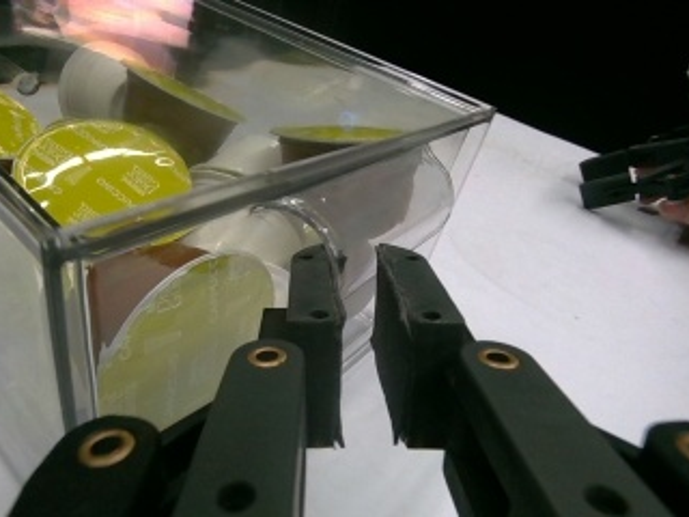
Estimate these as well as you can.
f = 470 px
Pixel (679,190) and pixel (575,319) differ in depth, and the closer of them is pixel (575,319).
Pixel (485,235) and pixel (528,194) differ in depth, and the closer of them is pixel (485,235).
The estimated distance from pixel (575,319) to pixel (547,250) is 8cm.
